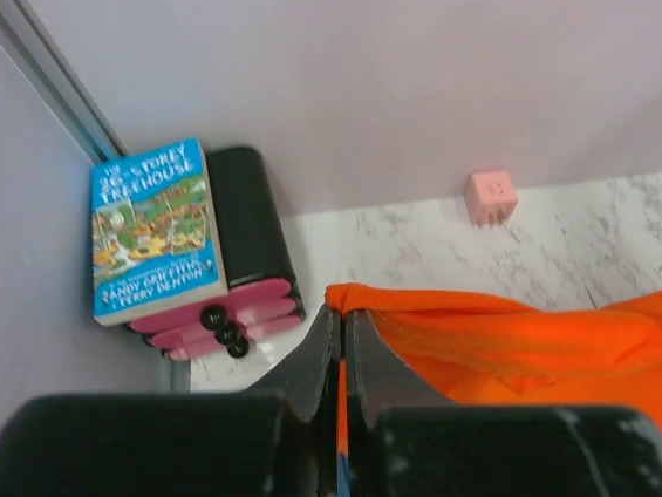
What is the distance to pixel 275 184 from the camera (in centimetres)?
67.6

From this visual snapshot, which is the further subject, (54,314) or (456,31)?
(456,31)

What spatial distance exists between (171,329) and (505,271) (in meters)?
0.477

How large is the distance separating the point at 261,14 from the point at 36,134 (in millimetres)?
244

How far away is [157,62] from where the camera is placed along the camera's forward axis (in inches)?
18.77

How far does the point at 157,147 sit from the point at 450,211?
0.445 metres

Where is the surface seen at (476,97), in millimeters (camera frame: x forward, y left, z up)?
(569, -182, 189)

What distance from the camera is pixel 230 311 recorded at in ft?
1.756

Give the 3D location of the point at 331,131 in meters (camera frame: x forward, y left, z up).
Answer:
(0.594, 0.000, 0.150)

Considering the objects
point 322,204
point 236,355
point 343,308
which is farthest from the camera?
point 322,204

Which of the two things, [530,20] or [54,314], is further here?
[530,20]

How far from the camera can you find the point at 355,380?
8.5 cm

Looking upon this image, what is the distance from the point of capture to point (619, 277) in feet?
2.203

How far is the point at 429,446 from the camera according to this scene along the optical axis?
3.2cm

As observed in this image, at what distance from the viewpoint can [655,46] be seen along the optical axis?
526 millimetres

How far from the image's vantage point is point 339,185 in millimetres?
695

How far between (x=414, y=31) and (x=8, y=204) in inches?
16.32

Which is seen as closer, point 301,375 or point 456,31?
point 301,375

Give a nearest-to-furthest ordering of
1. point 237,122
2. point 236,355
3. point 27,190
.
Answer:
point 27,190, point 237,122, point 236,355

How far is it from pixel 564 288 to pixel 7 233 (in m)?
0.679

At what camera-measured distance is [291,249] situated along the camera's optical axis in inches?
28.45

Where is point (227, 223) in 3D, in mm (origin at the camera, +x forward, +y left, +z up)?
(534, 118, 29)

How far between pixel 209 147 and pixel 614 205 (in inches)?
25.10
